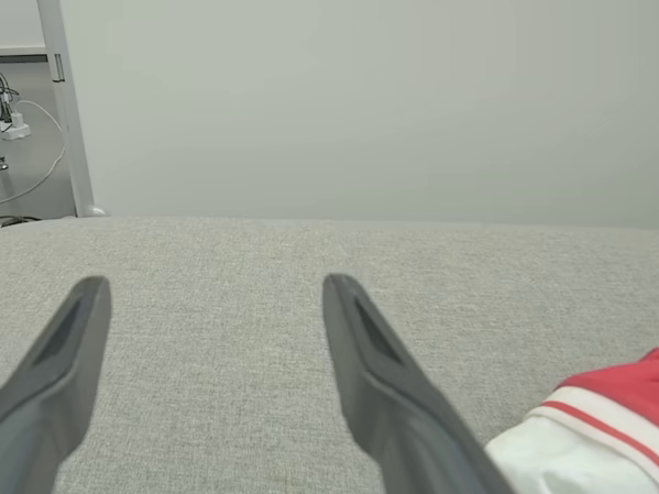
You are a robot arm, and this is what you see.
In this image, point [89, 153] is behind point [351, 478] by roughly 44.1 cm.
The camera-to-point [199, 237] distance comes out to 42.5 cm.
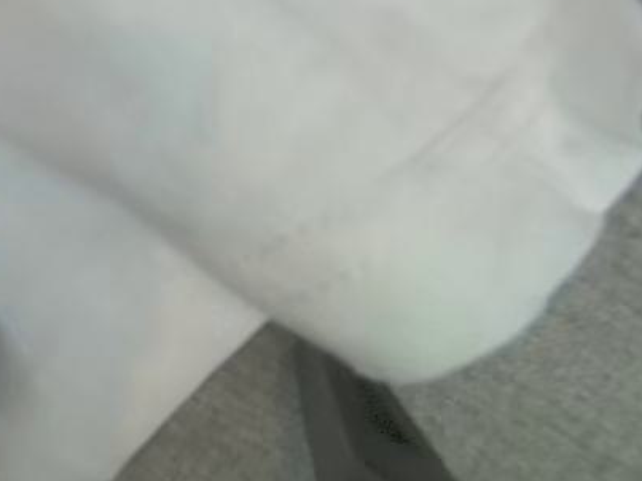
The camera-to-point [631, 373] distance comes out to 11.1 cm.
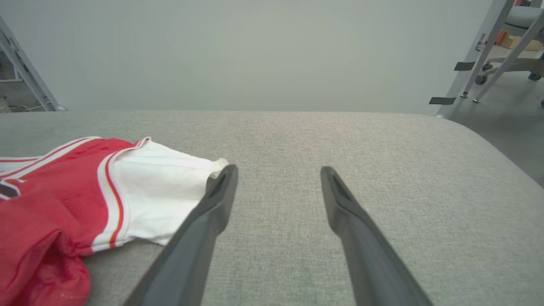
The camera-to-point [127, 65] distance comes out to 55.7 cm.
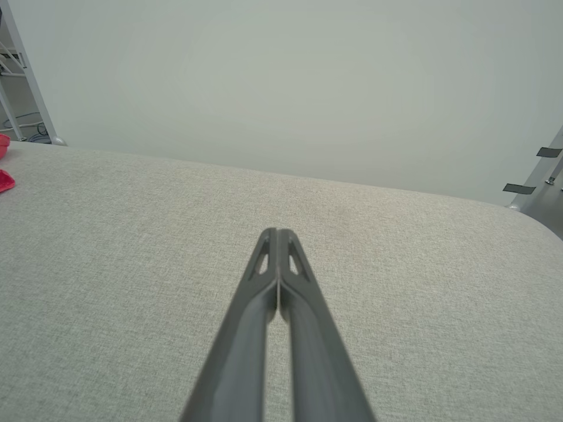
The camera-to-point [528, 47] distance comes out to 49.9 cm.
